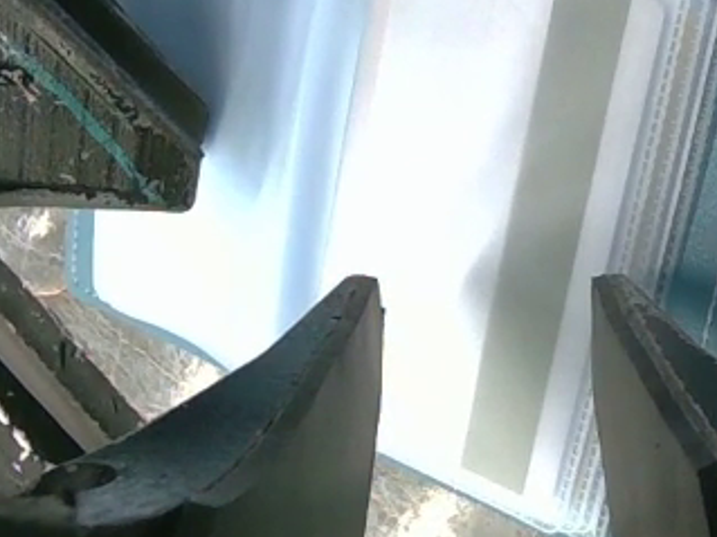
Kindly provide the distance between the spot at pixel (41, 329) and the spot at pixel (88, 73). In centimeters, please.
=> 12.0 cm
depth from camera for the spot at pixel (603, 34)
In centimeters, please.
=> 15.0 cm
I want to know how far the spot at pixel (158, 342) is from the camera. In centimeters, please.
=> 23.6 cm
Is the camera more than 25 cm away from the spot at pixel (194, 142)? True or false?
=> false
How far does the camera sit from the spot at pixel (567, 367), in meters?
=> 0.163 m
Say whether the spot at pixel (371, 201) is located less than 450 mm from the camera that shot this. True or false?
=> true
